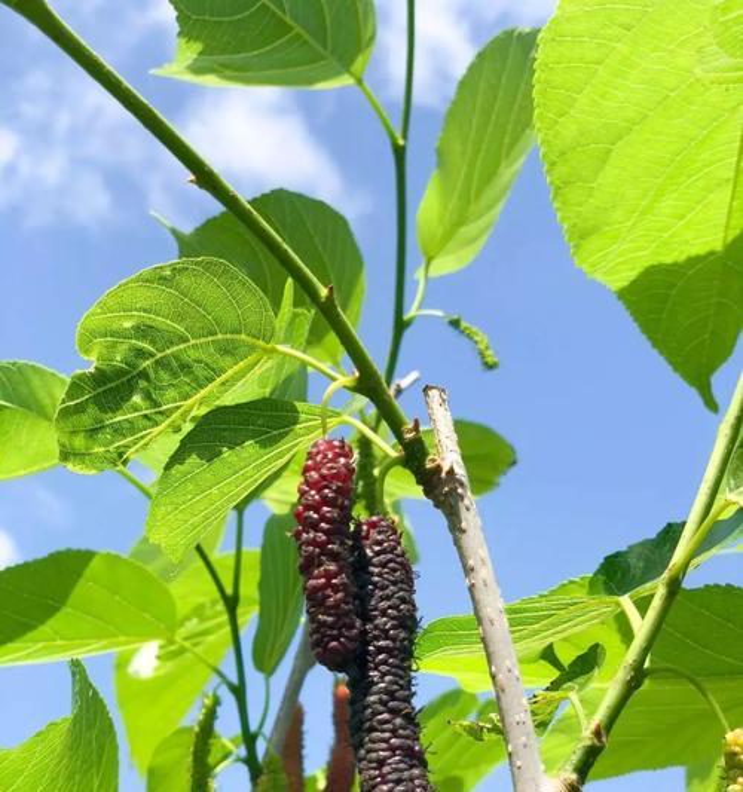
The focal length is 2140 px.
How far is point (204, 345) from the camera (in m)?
0.617
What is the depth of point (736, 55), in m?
0.536
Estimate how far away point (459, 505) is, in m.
0.551
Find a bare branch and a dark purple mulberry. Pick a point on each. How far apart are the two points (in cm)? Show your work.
Bare branch: pixel (483, 596), depth ≈ 53.7 cm
Dark purple mulberry: pixel (385, 666), depth ≈ 55.5 cm
Gap in the image plane ≈ 3.2 cm
Depth gap = 55.5 - 53.7 = 1.8 cm
Total distance = sqrt(gap in the image plane^2 + depth gap^2) = sqrt(3.2^2 + 1.8^2) = 3.7 cm
